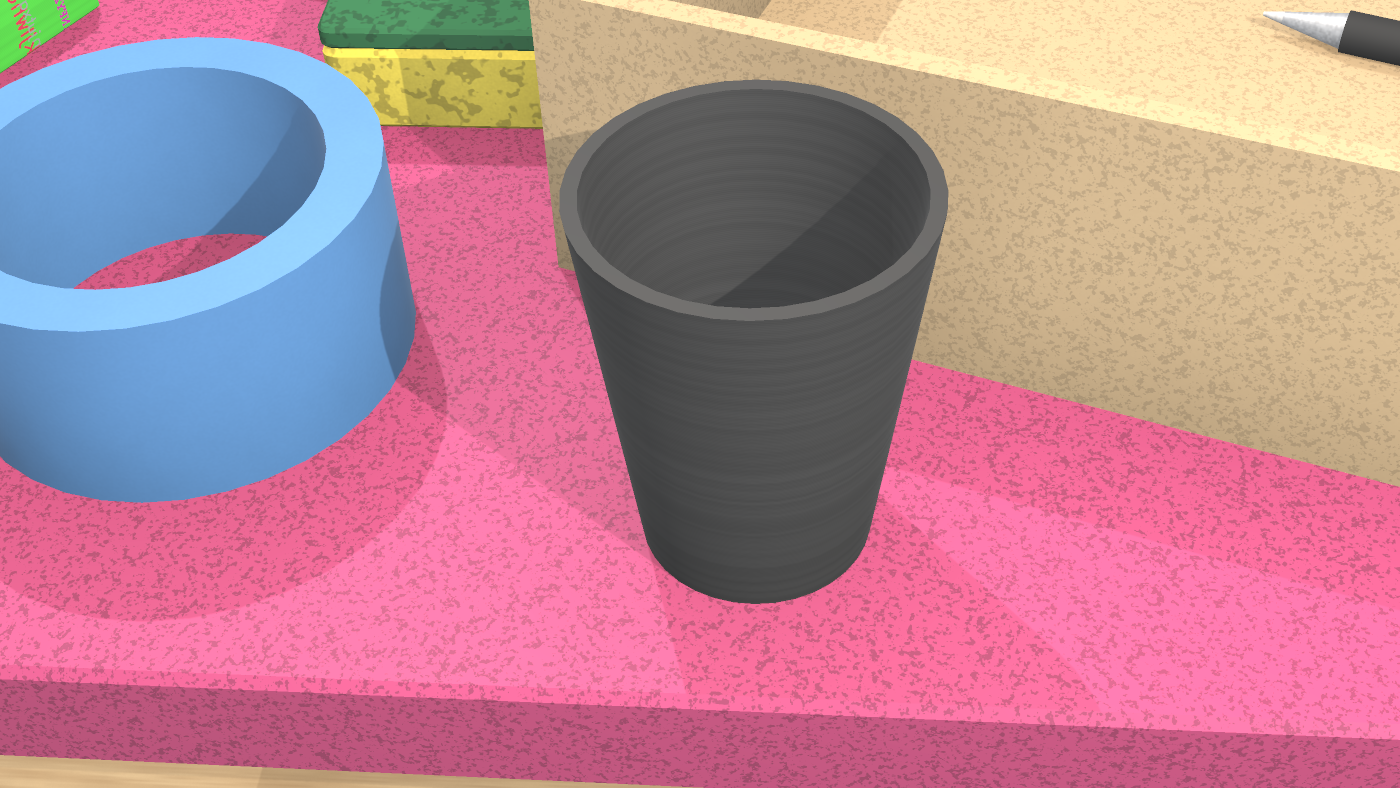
Query: Can you estimate how far the cup at pixel (766, 388) is from the point at (244, 358)? (in inches) No need to be exact.
Result: Approx. 5in
Query: Check whether the point at (1339, 409) lies at a greater depth than the point at (873, 343). Write 1 for yes and 0 for no.
Result: 1
Query: The point at (873, 343) from the point at (1316, 695), distance? (in inches) No need to be exact.
Result: Approx. 4in
Query: What depth would a depth sensor at the camera report for the point at (1316, 695)? (in inches) No need to be exact.
Result: Approx. 13in
Query: Tell me which of the cup at pixel (766, 388) and the point at (420, 73) sits nearer to the lens.
Result: The cup at pixel (766, 388)
